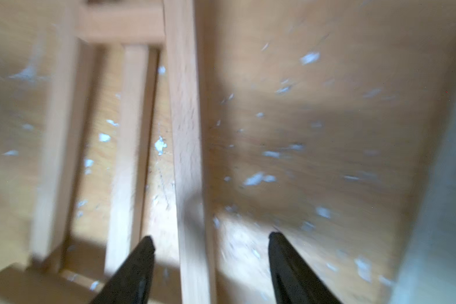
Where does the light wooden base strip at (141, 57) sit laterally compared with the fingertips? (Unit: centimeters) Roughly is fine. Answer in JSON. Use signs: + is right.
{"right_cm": -5}
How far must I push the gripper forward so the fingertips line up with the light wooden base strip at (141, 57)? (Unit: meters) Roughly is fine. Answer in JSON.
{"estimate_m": 0.09}
